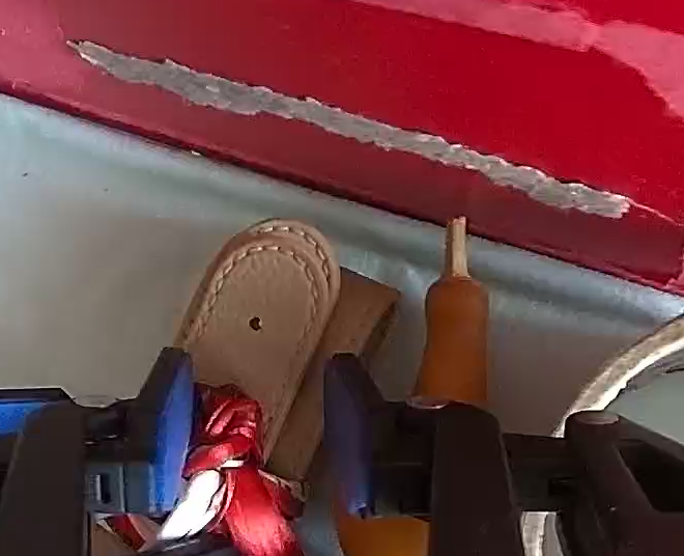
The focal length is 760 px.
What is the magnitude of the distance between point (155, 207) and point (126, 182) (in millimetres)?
13

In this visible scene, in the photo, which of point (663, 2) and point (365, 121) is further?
point (365, 121)

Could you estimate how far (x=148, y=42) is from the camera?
13.3cm

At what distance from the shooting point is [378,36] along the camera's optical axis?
0.330ft

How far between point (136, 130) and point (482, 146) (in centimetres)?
11.4

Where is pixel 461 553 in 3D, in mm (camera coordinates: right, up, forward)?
(11, -25, 66)

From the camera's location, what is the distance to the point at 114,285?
19.9 cm

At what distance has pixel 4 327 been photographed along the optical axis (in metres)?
0.205

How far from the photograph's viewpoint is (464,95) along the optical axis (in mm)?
108

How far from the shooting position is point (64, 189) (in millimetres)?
213

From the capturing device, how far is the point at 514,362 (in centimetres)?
16.5

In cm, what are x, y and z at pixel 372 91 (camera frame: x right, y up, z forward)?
(0.5, 2.9, 11.8)

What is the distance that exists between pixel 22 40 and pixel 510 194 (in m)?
0.113

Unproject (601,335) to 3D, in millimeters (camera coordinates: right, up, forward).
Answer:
(56, -13, 160)

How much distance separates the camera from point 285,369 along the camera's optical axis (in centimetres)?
14.1

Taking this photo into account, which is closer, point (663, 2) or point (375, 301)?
point (663, 2)

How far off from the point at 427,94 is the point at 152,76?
2.54 inches

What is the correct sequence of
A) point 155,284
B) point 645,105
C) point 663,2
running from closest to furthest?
point 663,2 → point 645,105 → point 155,284

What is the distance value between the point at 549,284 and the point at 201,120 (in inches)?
3.34

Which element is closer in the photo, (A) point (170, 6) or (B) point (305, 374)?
(A) point (170, 6)

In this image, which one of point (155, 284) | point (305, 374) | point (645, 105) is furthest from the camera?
point (155, 284)

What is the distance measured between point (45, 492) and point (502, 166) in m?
0.089

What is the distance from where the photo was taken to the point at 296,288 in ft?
0.473
